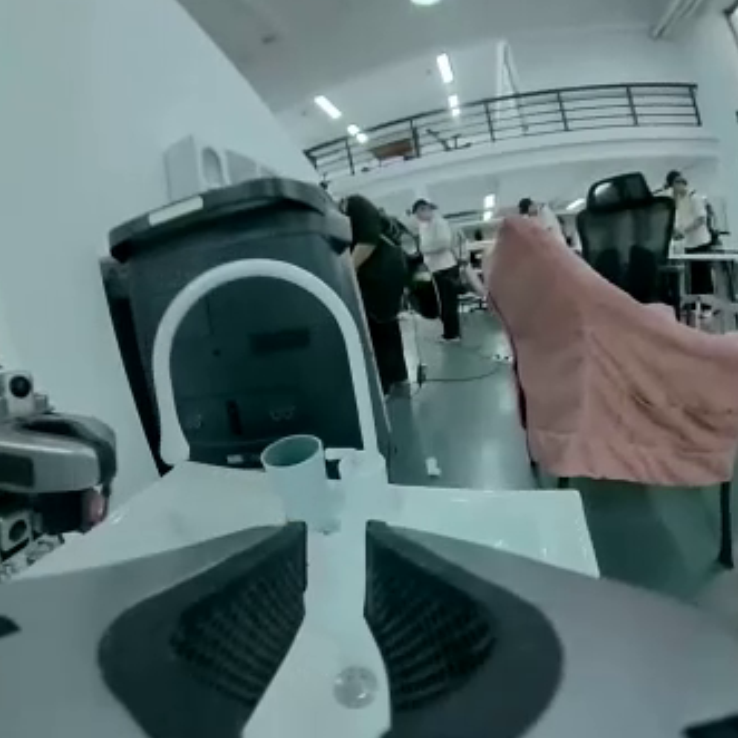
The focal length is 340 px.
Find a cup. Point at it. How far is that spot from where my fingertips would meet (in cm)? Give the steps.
Where the fingertips would meet: pixel (320, 514), depth ~ 10.7 cm
Cup: pixel (299, 478), depth ~ 40.1 cm
Ahead = object depth - fingertip depth = 40.1 - 10.7 = 29.4 cm
Right of the fingertips ~ -4.4 cm
Down from the fingertips ~ 9.9 cm
Distance = sqrt(ahead**2 + right**2 + down**2) = sqrt(29.4**2 + (-4.4)**2 + 9.9**2) = 31.3 cm
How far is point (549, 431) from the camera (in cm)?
73.4
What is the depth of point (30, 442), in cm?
14.7
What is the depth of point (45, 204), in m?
0.54
